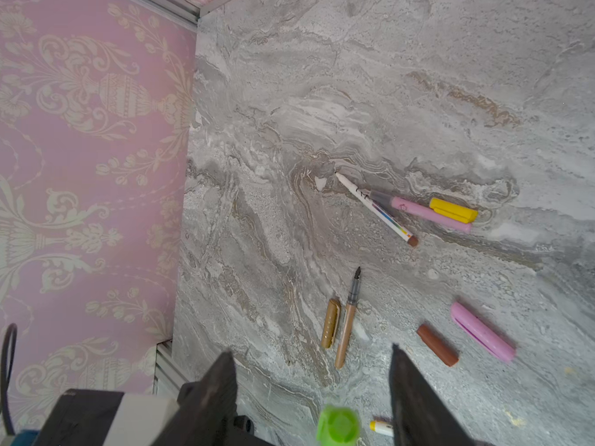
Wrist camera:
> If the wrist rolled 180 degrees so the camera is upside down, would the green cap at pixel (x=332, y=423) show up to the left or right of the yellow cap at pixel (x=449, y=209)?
Right
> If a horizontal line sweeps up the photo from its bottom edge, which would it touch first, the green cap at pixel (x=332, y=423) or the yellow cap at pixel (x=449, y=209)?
The green cap
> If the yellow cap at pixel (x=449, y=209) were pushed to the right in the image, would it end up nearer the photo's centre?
No
